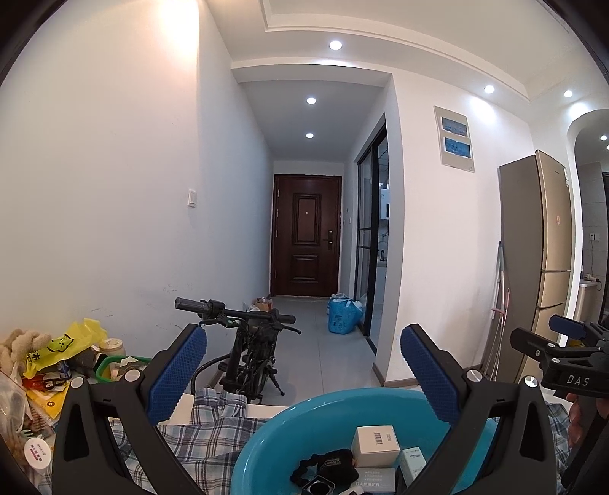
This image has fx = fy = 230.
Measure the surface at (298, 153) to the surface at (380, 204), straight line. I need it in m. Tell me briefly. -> That's roughly 1.97 m.
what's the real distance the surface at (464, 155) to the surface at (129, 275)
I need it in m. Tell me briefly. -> 2.12 m or so.
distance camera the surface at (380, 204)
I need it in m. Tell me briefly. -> Its depth is about 2.34 m.
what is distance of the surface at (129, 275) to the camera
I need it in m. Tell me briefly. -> Depth: 0.68 m.
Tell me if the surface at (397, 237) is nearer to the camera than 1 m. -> nope
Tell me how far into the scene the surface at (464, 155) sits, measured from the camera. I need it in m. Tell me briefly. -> It's about 1.32 m away.
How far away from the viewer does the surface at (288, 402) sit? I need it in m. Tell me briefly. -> I'd estimate 1.35 m.
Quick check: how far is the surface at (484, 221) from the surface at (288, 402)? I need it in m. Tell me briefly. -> Approximately 1.92 m.
